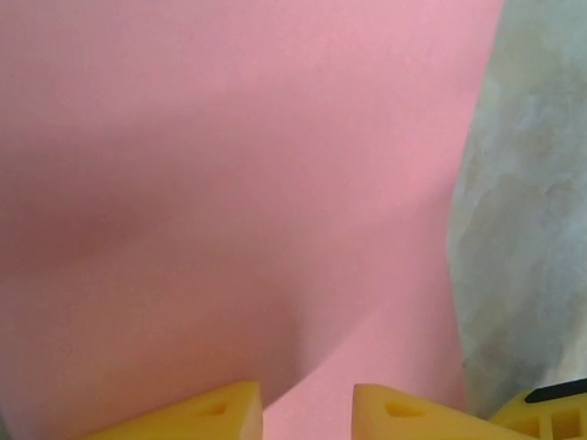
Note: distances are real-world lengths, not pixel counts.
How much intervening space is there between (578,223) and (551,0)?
77mm

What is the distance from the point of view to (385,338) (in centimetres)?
11.5

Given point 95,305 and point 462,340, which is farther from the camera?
point 462,340

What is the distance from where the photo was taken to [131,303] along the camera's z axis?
0.240ft

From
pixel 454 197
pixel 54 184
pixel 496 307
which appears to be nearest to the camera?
pixel 54 184

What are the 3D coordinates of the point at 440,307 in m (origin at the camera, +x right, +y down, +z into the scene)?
(0.037, 0.022, 0.130)

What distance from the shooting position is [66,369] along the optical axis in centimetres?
7.0

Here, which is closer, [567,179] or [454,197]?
[454,197]

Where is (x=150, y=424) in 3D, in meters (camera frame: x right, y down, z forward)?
(-0.020, 0.029, 0.074)

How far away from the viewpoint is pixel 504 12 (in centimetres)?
12.7

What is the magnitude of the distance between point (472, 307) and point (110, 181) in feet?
0.35

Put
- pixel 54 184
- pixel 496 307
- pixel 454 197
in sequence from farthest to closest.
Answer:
pixel 496 307, pixel 454 197, pixel 54 184

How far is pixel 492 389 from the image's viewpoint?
0.16 metres

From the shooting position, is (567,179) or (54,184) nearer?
(54,184)

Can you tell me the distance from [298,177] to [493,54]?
0.227 ft

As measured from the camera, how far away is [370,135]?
0.335 ft

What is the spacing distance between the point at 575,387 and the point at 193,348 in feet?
0.39

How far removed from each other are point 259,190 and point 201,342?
2.6cm

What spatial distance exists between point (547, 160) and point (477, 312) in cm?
5.2

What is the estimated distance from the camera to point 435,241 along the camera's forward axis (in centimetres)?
12.4

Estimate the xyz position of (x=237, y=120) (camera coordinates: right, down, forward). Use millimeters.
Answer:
(-9, -15, 81)

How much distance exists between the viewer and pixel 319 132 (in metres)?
0.09

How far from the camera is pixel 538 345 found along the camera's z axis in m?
0.17
